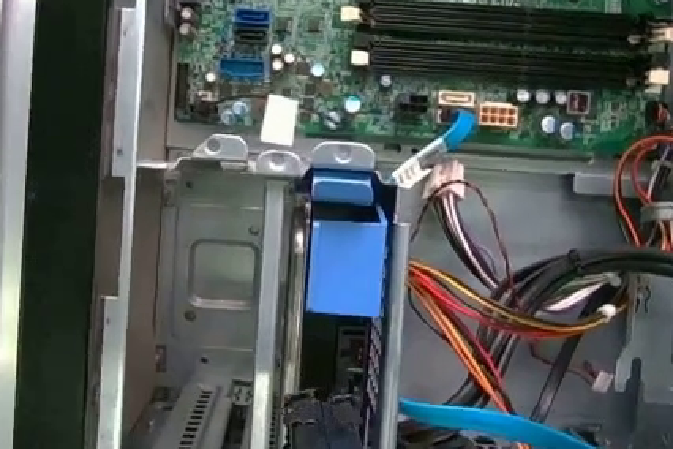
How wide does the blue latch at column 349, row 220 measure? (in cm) ~2.1 cm
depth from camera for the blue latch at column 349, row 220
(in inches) ~7.0 in
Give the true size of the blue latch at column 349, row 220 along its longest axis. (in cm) ~4.1 cm
